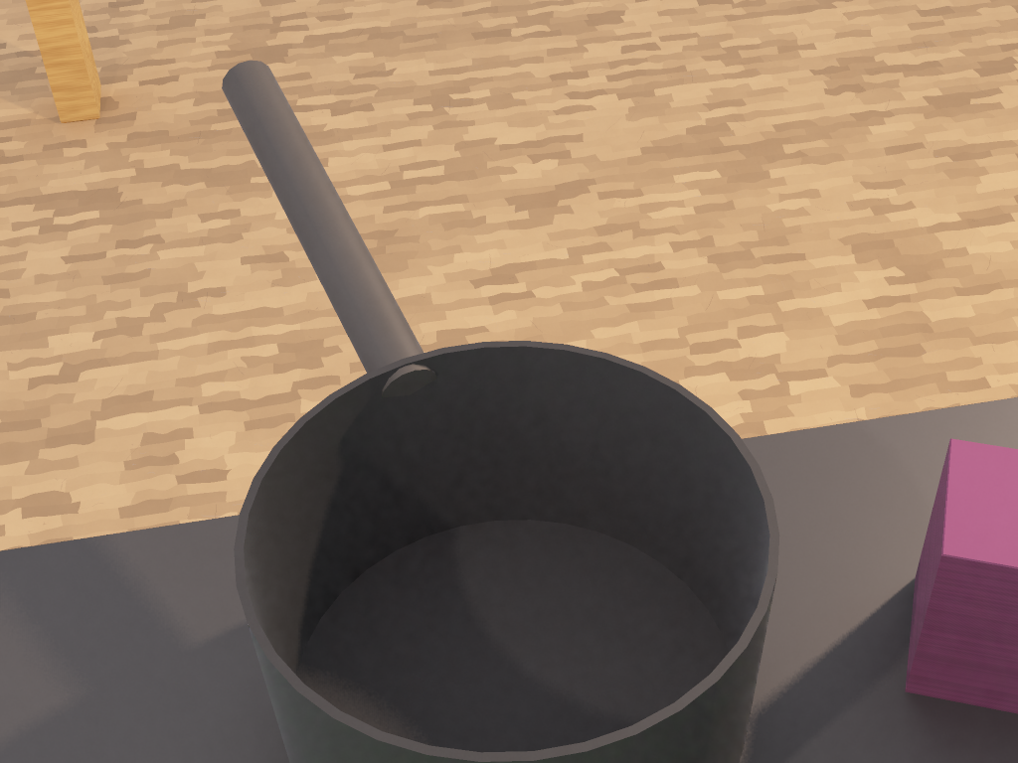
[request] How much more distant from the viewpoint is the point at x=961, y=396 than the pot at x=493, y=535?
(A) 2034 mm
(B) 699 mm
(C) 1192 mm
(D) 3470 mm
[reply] (C) 1192 mm
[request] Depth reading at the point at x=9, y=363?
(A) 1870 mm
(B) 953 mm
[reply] (A) 1870 mm
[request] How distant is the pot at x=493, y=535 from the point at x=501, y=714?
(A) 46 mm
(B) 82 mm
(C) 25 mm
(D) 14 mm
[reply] (B) 82 mm
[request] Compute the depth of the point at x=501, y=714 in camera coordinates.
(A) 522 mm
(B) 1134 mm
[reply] (A) 522 mm
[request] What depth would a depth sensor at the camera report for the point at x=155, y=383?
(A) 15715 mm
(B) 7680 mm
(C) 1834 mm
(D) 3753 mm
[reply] (C) 1834 mm
